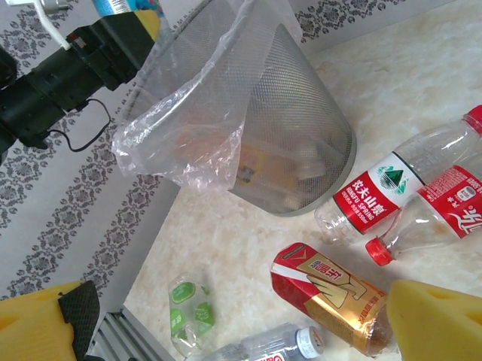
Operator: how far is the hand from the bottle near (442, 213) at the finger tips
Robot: ~27.2 cm
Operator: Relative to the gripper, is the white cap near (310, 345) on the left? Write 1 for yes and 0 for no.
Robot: 0
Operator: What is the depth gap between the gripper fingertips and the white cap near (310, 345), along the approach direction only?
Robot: ~14.8 cm
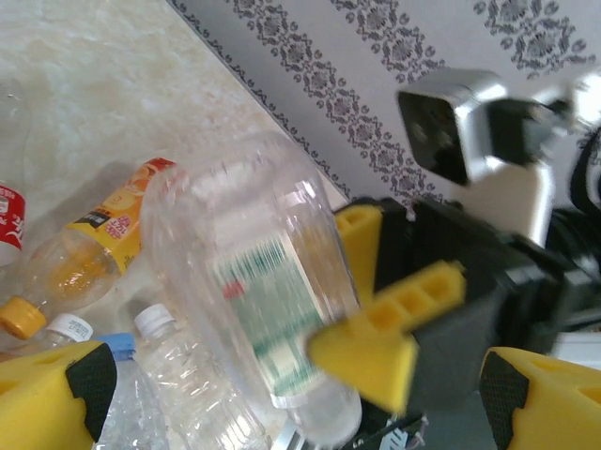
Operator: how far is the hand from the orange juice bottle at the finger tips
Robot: ~26.5 cm
